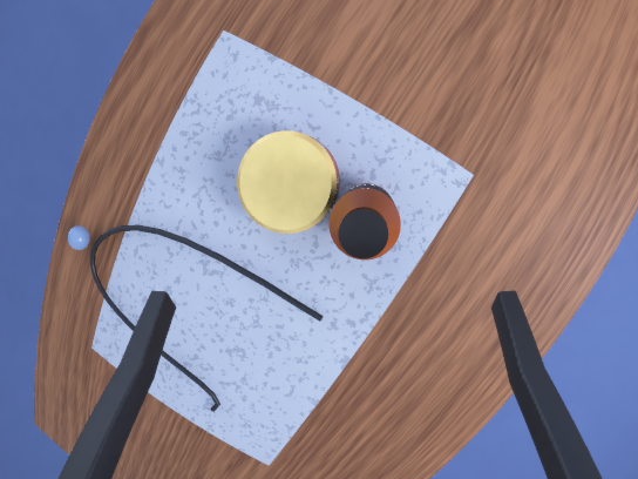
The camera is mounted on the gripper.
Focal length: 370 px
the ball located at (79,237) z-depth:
35 cm
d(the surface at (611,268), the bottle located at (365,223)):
118 cm
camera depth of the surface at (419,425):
36 cm
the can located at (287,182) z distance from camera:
29 cm
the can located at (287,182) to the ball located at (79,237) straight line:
26 cm
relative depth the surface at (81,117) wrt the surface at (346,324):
75 cm
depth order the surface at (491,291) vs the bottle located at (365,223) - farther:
the surface at (491,291)
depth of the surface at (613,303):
96 cm
